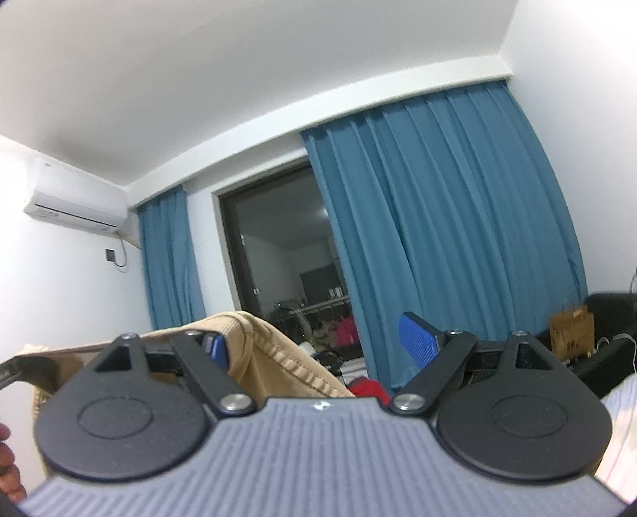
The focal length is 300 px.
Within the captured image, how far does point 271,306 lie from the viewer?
6.592 feet

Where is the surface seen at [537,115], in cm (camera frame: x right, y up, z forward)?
(140.3, 86.7, 142.6)

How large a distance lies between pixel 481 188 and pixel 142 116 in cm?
210.0

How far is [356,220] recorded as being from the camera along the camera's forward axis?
1711 millimetres

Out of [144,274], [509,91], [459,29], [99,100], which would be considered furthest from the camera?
[144,274]

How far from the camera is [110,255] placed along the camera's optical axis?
169.0 cm

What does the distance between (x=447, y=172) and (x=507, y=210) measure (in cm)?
44.9

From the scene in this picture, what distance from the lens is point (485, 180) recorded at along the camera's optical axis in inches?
62.74

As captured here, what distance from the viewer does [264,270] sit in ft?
6.726

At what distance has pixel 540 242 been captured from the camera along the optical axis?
1477mm

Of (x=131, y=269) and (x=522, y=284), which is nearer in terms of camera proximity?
(x=522, y=284)

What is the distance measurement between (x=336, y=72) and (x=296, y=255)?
123.6 cm

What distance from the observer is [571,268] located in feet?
4.677

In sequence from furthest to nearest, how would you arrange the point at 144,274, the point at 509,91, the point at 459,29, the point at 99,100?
the point at 144,274
the point at 509,91
the point at 459,29
the point at 99,100

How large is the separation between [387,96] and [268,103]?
755mm

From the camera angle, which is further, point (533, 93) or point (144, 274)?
point (144, 274)

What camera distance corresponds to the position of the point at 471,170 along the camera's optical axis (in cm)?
163.8

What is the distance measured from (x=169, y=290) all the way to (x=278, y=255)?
2.748 feet

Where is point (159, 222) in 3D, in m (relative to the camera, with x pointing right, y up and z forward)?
(-1.257, 0.193, 2.009)

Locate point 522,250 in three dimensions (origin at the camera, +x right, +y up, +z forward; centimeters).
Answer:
(119.4, -1.8, 150.0)

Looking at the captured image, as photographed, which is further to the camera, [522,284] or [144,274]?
[144,274]

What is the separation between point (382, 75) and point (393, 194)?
2.712 feet

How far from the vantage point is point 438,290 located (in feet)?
5.262
